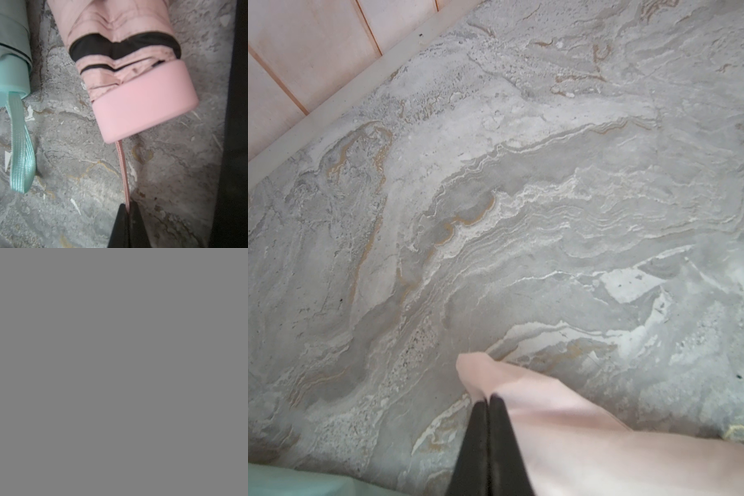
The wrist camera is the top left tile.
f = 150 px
the pink umbrella at pixel (x=132, y=74) distance from fingertips - 7.9 cm
